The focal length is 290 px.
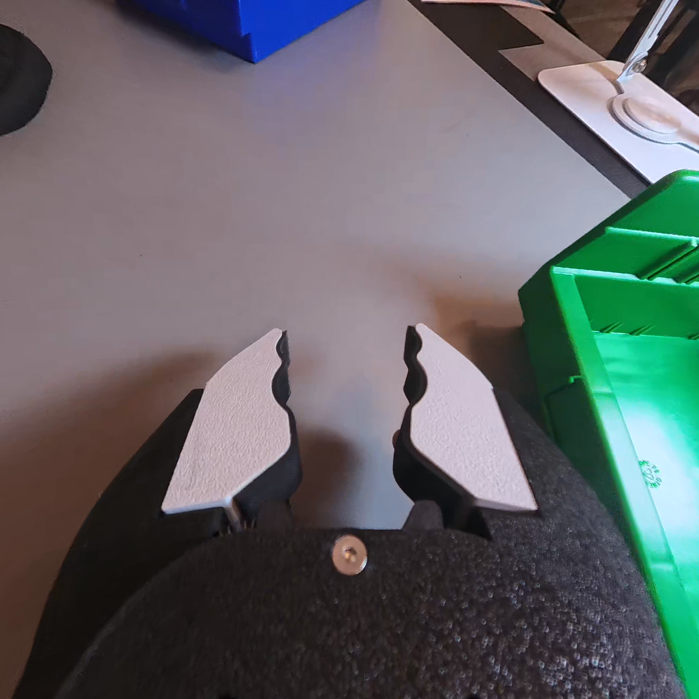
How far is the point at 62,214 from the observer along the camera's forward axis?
192 millimetres

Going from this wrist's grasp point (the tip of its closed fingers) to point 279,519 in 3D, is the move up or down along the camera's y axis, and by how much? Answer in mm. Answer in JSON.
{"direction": "down", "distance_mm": 42}

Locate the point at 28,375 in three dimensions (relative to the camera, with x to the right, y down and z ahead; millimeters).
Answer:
(-166, 14, 151)

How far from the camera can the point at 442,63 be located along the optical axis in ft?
1.086

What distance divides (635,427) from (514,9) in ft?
1.912

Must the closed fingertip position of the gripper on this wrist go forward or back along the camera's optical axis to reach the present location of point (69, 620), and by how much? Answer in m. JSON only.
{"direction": "back", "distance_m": 0.099}

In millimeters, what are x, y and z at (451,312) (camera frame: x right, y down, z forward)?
(69, -25, 199)

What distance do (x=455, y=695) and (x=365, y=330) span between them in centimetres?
15.9

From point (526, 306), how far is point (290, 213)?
0.171 metres

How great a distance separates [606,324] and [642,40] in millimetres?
368

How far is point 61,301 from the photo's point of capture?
0.169 metres

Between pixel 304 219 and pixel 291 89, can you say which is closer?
pixel 304 219

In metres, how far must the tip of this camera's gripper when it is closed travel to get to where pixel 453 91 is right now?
0.331

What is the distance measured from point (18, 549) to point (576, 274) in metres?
0.290

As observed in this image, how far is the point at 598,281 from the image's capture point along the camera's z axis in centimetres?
15.9

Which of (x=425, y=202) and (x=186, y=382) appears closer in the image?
(x=186, y=382)

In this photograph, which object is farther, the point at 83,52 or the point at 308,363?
the point at 83,52

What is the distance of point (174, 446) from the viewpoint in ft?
0.239

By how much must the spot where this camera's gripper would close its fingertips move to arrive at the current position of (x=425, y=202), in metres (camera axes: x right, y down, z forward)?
(0.062, -0.111, 0.094)

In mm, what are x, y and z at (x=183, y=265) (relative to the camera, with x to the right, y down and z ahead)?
(-107, -54, 188)

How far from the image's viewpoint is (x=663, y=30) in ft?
5.271

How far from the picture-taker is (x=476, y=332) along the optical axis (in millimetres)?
195

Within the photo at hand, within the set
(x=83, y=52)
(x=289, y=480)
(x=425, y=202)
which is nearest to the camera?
(x=289, y=480)

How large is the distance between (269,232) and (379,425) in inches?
5.98

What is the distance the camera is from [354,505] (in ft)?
0.480

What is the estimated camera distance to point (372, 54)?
0.320 m

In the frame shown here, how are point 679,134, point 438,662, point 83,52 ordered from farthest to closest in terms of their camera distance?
1. point 679,134
2. point 83,52
3. point 438,662
